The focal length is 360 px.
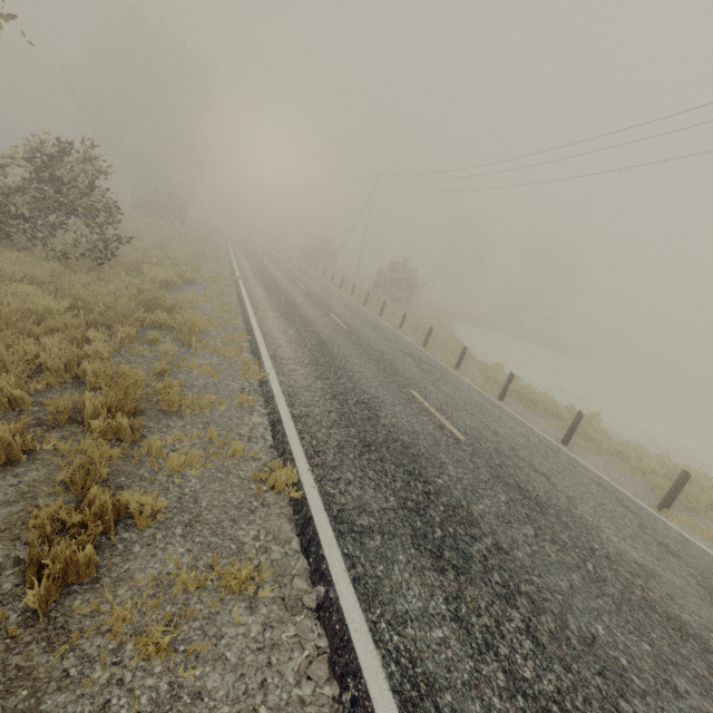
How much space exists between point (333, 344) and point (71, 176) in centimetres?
902

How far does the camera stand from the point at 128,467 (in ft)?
13.7

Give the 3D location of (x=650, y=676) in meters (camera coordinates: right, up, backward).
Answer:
(2.81, -3.07, -3.41)

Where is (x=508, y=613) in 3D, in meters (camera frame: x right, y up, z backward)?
(1.55, -2.61, -3.62)

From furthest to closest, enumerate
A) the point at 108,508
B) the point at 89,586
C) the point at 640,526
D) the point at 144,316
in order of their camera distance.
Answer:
the point at 144,316
the point at 640,526
the point at 108,508
the point at 89,586

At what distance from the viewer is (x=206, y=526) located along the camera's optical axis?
3756 mm

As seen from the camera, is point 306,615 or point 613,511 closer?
point 306,615

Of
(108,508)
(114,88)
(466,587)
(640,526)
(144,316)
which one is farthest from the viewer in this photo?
(114,88)

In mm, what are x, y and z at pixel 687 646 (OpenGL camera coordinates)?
(3637, -3185, -3912)

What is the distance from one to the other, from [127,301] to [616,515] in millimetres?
10357

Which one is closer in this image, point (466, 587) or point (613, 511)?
point (466, 587)

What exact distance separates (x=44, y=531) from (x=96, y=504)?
38 cm

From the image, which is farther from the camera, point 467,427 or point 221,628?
point 467,427

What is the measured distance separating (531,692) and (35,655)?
3742 mm

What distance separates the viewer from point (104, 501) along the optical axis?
330 centimetres

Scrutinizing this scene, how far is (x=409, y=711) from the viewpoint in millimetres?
2617

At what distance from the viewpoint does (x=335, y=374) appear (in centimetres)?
862

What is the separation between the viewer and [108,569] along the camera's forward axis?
3.04m

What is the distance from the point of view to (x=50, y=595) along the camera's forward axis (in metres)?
2.65

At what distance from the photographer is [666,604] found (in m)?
4.48

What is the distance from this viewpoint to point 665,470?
9.81 m

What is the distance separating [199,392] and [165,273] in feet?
26.0
